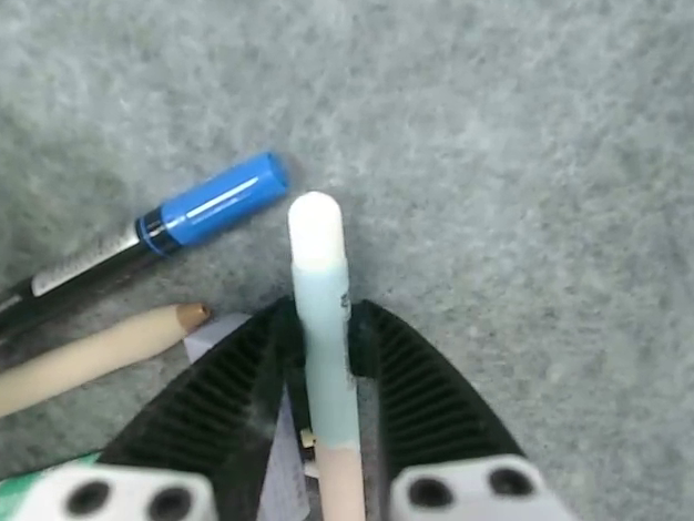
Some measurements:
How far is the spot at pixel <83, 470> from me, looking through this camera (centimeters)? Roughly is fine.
8 cm
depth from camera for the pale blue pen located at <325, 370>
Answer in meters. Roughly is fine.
0.13 m
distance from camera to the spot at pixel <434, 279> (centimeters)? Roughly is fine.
13 cm
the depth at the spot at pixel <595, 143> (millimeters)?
115 mm
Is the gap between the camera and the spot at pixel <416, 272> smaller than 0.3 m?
yes
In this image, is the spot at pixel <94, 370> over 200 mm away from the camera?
no
